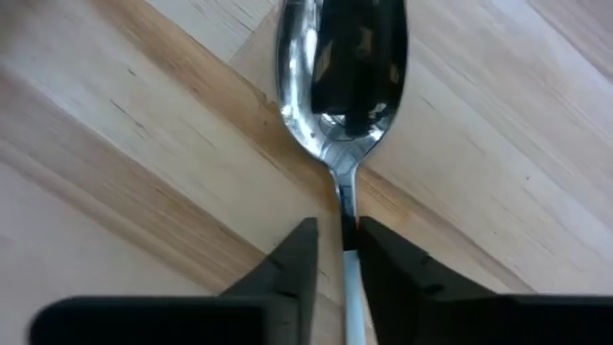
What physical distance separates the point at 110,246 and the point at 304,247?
6.8cm

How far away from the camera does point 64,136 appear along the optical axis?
97 mm

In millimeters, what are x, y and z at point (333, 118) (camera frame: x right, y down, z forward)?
(7, -17, 93)

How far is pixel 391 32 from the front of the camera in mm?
90

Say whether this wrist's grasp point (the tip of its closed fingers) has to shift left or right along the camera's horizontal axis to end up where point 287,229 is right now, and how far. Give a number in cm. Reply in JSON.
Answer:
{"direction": "left", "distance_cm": 1.8}

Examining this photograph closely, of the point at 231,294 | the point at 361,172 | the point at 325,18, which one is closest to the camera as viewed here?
the point at 231,294

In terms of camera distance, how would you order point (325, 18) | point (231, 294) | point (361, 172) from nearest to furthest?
1. point (231, 294)
2. point (325, 18)
3. point (361, 172)

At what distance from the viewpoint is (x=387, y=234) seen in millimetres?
90

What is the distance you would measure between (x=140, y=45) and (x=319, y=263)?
9.3 cm

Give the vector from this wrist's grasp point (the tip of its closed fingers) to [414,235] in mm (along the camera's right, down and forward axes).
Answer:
(28, 3, 4)

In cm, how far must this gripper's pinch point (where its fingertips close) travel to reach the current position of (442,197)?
4.0

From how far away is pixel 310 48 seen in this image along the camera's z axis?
0.295ft

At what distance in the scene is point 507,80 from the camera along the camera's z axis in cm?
11.2

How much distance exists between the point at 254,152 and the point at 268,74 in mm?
26

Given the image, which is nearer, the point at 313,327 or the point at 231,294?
the point at 231,294

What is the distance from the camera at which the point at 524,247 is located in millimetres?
119

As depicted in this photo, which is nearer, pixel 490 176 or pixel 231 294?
pixel 231 294

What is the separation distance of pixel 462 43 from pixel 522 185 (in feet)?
0.189

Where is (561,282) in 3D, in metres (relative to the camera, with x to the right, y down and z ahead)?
(0.101, 0.042, 0.122)

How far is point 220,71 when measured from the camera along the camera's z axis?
0.101m

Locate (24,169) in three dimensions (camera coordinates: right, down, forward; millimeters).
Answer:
(-89, -2, 96)

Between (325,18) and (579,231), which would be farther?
(579,231)

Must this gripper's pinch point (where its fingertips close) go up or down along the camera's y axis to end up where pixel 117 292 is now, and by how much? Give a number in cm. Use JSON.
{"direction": "down", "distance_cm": 2.0}

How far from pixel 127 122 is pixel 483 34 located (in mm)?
125

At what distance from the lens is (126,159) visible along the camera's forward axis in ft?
0.327

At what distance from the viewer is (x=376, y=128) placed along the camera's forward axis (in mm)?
94

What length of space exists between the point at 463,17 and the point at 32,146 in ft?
0.489
